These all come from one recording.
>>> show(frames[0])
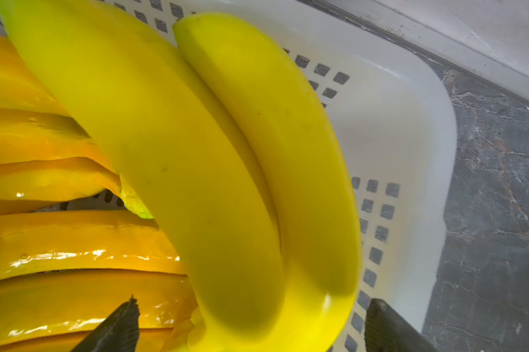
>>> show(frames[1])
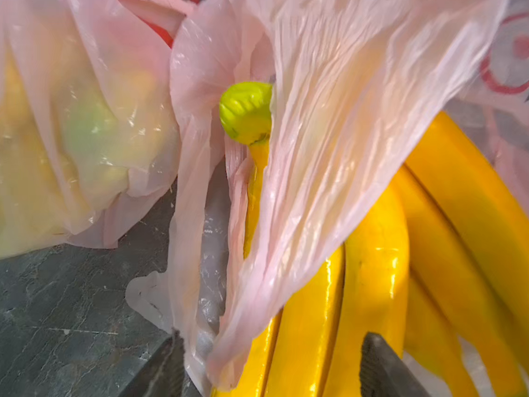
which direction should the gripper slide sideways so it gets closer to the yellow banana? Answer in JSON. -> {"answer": "right"}
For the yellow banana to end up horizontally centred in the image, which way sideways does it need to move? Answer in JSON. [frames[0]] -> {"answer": "right"}
